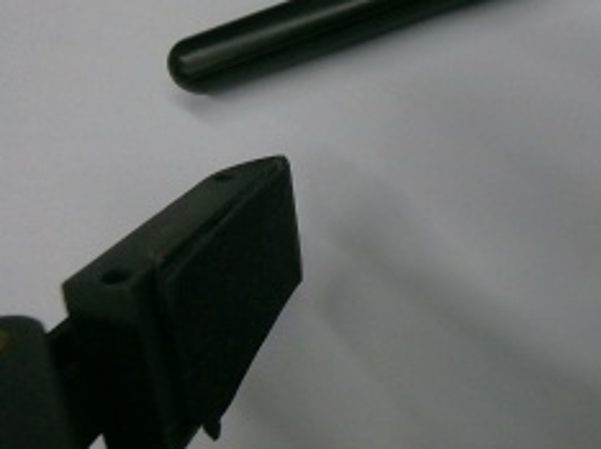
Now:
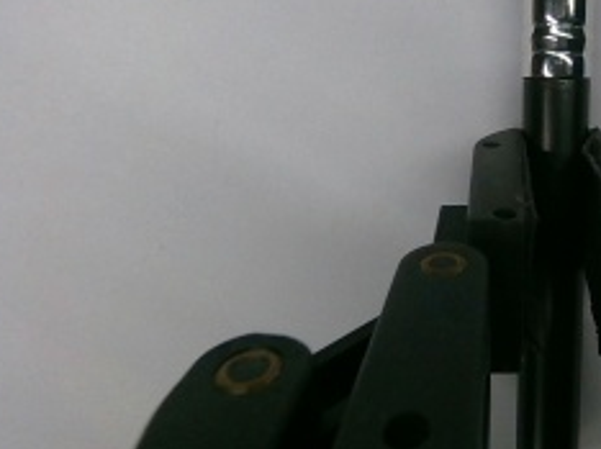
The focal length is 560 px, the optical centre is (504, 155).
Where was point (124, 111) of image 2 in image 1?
out of view
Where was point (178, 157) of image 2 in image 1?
[183, 23]
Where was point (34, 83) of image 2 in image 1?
out of view
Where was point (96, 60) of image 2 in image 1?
out of view
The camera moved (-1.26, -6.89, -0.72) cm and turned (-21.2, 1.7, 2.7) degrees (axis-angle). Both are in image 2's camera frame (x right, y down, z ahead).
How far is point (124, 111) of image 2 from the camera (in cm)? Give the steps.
In image 1: out of view, so can't triangulate
Estimated depth ~ 11.0 cm
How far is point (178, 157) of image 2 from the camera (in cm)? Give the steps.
In image 1: (183, 23)
Lens distortion: small
Corrected for the turn = (183, 23) rotated by (21.2, -1.7, -2.7) degrees = (88, -214)
Disparity in y = -214 - 157 = -371 px
Pixels from centre = -214 - 155 = -369 px
Depth = (focal length * move down - pixels from centre * move ahead) / disparity = (560 * (-6.89) - (-369) * (-0.72)) / (-371) = (-3858.4 - 265.68) / (-371) = -4124.08 / (-371) = 11.1 cm
